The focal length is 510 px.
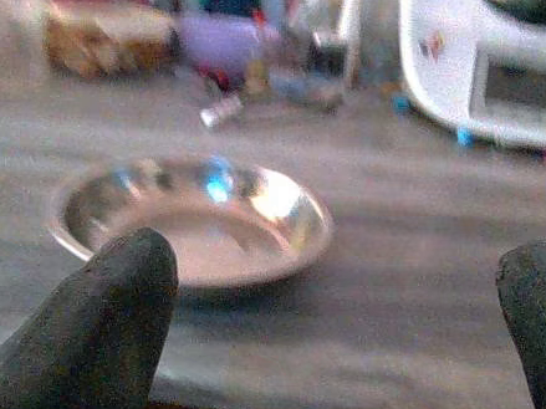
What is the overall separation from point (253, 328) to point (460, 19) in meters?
0.466

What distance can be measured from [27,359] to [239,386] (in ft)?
0.455

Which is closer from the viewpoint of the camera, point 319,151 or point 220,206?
point 220,206

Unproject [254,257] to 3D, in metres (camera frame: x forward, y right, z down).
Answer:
(0.263, -0.010, 0.028)

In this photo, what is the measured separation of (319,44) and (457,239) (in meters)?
0.455

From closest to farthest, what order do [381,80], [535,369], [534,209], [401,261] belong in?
[535,369], [401,261], [534,209], [381,80]

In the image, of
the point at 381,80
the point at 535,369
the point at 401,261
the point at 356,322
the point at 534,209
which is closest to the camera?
the point at 535,369

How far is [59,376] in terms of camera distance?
0.200ft

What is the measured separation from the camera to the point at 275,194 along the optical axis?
0.291m

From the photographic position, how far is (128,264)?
3.28 inches

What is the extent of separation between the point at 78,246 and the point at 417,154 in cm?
34.3

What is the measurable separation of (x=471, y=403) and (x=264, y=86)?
19.16 inches

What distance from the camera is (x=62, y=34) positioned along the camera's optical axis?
0.562 m

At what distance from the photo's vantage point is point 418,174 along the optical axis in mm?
427

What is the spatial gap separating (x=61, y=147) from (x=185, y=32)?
292 millimetres

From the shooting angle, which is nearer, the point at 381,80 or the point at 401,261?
the point at 401,261

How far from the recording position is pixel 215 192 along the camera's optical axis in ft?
1.014

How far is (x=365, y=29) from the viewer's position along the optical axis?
0.734m

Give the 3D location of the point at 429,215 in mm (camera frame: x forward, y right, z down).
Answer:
(349, 110, 8)

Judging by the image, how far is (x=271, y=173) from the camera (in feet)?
0.976

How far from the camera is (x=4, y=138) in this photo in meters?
0.405

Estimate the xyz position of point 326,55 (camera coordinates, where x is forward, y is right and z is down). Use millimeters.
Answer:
(708, 75, -207)

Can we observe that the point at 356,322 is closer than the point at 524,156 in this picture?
Yes
